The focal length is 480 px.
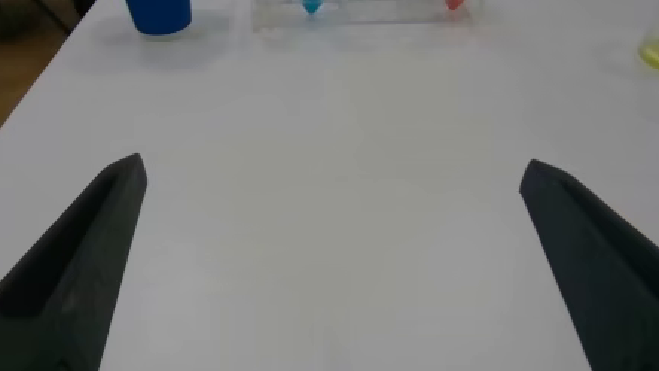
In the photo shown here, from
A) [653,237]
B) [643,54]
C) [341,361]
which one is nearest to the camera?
[341,361]

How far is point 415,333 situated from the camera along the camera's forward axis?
0.829 ft

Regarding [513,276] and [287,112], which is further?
[287,112]

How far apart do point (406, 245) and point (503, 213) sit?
0.230 ft

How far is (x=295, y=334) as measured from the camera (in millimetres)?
249

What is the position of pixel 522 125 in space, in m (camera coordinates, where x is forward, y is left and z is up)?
(0.386, -0.150, 0.046)

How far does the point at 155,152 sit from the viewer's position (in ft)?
1.157

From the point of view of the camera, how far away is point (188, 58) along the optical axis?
0.456 m

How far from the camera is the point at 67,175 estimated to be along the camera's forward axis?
1.090 feet

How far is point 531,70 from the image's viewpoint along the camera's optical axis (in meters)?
0.446

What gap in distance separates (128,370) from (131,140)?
0.626 feet

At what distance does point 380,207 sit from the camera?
318 mm

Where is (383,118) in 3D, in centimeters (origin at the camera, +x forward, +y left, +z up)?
(39.1, -4.2, 5.3)

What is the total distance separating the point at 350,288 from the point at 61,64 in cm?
36.5

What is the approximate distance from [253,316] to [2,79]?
204.4cm

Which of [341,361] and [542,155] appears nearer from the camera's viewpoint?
[341,361]

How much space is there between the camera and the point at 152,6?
0.452 meters

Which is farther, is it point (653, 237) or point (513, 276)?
point (653, 237)

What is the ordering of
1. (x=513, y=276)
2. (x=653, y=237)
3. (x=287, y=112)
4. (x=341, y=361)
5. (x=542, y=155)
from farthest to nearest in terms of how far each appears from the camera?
(x=287, y=112)
(x=542, y=155)
(x=653, y=237)
(x=513, y=276)
(x=341, y=361)

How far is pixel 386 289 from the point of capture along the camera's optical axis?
272mm

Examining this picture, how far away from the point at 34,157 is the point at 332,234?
0.235 m

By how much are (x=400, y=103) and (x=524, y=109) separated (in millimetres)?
99

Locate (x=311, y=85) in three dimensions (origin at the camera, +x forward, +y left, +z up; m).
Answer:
(0.423, 0.016, 0.087)
